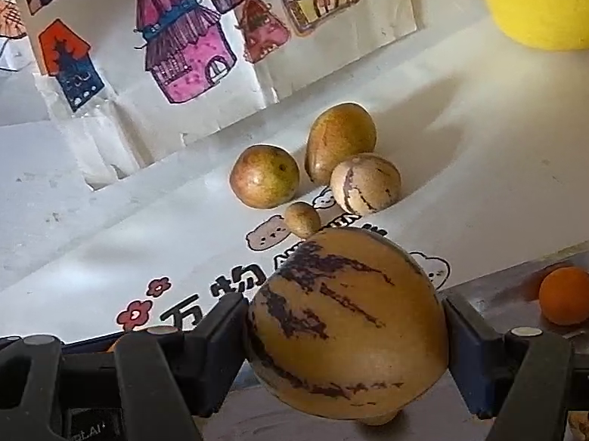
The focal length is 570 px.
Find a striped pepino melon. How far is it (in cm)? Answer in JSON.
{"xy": [345, 331], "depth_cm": 11.4}
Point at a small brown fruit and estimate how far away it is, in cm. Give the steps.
Position in the image: (265, 178)
Opposite edges: (234, 167), (297, 188)
Size in the image = sqrt((297 - 234)^2 + (188 - 167)^2) = 66 px
True size ≈ 5.3 cm
Depth = focal length * true size / size in the image = 570 * 5.3 / 66 = 45.8 cm
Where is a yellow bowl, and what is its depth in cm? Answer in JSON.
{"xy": [547, 11], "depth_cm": 47.1}
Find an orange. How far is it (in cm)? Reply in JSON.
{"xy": [567, 297], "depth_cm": 28.8}
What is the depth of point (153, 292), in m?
0.425
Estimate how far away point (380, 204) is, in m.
0.415
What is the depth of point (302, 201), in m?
0.423
